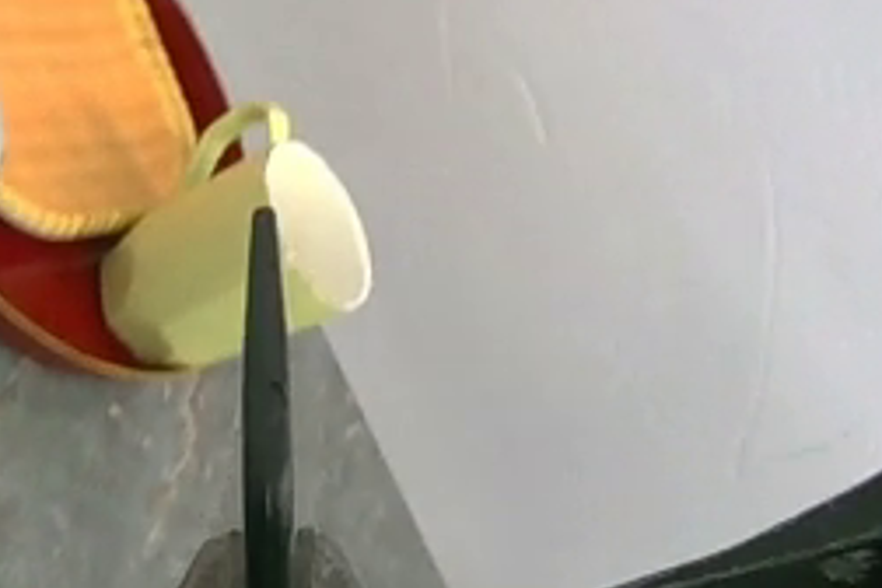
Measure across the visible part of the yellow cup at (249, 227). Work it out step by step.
True span ≈ 12.2 cm
Opposite edges: (102, 282), (345, 192)
Apparent span = sqrt((345 - 102)^2 + (282 - 192)^2) = 259 px
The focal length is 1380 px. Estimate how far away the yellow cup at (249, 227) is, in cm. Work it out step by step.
Distance = focal length * true span / apparent span = 1380 * 12.2 / 259 = 65.0 cm
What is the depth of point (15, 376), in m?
0.600
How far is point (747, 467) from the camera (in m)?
0.824
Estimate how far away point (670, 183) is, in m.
0.788
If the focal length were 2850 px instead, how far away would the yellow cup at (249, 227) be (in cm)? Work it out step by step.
Distance = focal length * true span / apparent span = 2850 * 12.2 / 259 = 134.2 cm
